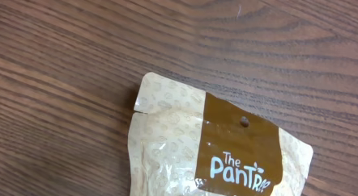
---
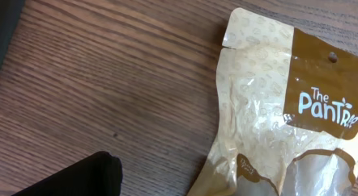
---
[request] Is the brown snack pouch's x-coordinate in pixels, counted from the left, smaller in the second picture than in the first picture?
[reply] no
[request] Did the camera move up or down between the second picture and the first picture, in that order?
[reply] up
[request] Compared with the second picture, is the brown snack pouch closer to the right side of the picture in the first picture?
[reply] no
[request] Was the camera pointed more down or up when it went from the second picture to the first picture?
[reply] up
